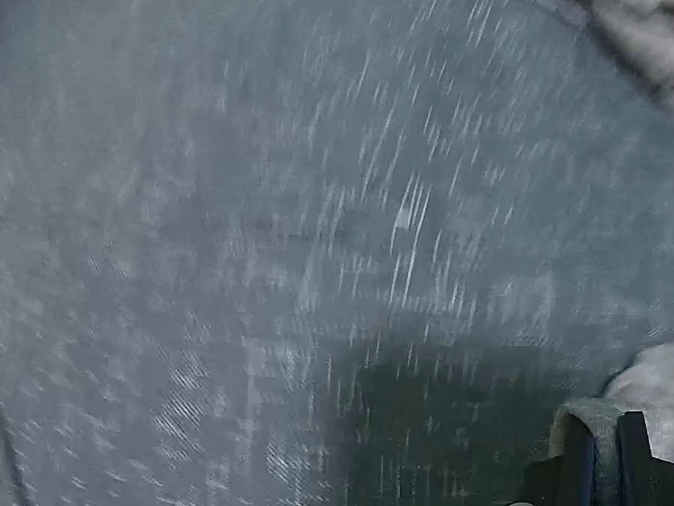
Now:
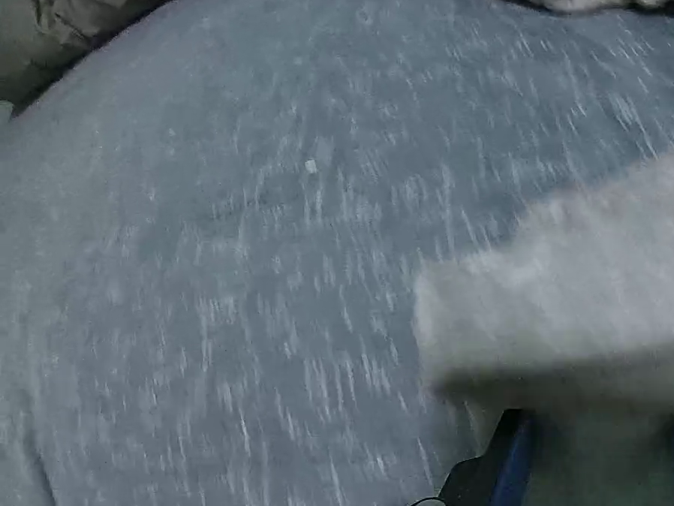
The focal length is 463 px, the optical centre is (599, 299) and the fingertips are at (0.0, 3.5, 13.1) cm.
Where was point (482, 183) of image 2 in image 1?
[578, 313]
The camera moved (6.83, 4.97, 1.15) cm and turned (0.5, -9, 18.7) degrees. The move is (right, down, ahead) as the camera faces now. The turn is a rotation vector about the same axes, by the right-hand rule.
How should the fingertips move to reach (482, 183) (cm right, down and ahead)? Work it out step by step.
Match in image 1: (578, 313)
Lens distortion: small
With the camera's turn undone = (578, 313) rotated by (-0.5, 9, -18.7) degrees = (656, 311)
Shift in x = 656 − 482 = 174 px
Pixels from centre = 656 − 599 = 57 px
Depth = (focal length × move right − pixels from centre × move ahead) / shift = (463 × 6.83 − 57 × 1.15) / 174 = (3162.29 − 65.55) / 174 = 3096.74 / 174 = 17.8 cm
Right of the camera ≈ -4.7 cm
Down from the camera ≈ -4.7 cm
From the fingertips = (right, down, depth) − fingertips = (-4.7, -4.7, 17.8) − (0.0, 3.5, 13.1) = (-4.7, -8.2, 4.7) cm
Between the fingers? no
